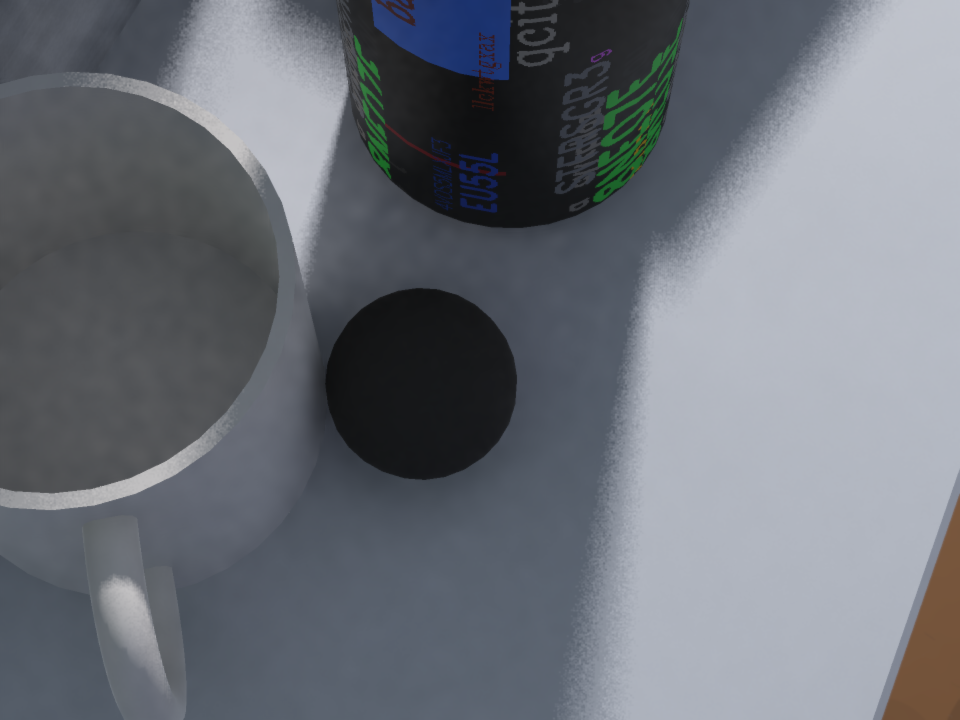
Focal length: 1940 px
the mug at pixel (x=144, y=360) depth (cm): 42.2
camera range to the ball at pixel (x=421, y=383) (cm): 38.3
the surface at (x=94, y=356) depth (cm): 42.2
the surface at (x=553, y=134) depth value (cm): 38.5
